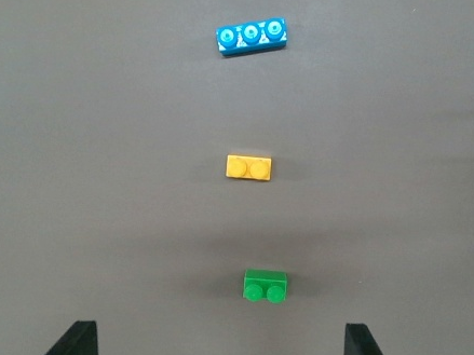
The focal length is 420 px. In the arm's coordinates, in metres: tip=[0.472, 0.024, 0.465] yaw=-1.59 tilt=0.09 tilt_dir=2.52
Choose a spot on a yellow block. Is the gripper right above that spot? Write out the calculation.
Yellow block: at (242, 166)
Where the gripper would land: (258, 167)
Gap right in the picture ≈ -0.022 m
Gap up in the picture ≈ 0.002 m
Picture right, in the arm's axes = (cos(yaw), sin(yaw)) = (cos(-1.59), sin(-1.59)) = (-0.019, -1.000)
Picture up, in the arm's axes = (-sin(yaw), cos(yaw)) = (1.000, -0.019)
Move = gap right * picture right + gap up * picture up = -0.022 * (-0.019, -1.000) + 0.002 * (1.000, -0.019) = (0.002, 0.022) m
Target = tip + move = (0.472, 0.024) + (0.002, 0.022) = (0.474, 0.046) m
Length of the move = sqrt(0.002^2 + 0.022^2) = 0.022 m
Lined up (within 0.02 m)? 0.022 >= 0.02, so no
